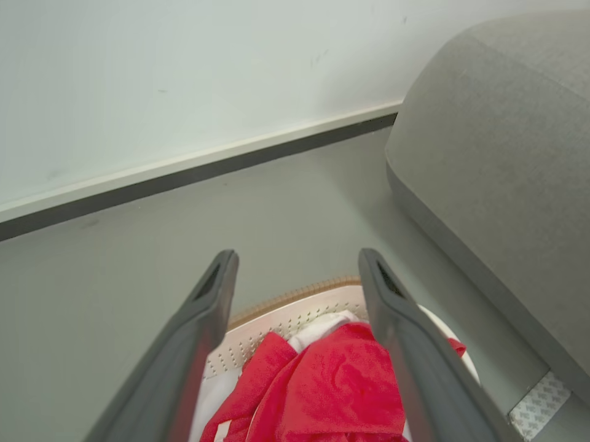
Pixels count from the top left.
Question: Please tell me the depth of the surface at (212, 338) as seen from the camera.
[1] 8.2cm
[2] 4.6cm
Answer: [1]

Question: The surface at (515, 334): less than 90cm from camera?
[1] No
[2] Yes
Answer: [2]

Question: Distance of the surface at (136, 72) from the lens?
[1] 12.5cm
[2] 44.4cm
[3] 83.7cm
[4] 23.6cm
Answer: [2]

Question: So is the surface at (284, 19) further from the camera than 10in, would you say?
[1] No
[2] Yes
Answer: [2]

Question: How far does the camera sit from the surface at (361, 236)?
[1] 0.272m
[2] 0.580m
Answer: [2]

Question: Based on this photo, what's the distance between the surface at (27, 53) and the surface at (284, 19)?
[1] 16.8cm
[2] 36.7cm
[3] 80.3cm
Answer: [2]

